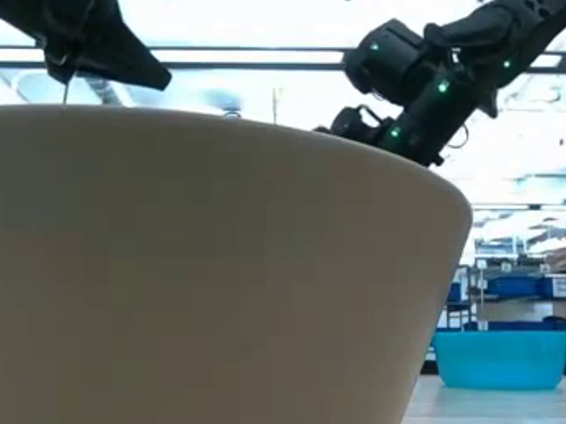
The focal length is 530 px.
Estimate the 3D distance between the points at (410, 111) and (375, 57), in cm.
6.8
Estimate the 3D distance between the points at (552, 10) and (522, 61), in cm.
4.6
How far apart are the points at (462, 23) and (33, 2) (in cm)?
36.0
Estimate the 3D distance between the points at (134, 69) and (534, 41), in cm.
35.8
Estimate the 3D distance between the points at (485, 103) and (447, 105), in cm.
3.3
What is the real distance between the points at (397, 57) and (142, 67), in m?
0.243
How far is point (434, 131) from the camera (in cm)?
50.9
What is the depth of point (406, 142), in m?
0.513
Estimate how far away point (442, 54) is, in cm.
50.8
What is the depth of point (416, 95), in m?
0.516
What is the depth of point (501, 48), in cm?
47.9
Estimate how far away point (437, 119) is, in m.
0.505
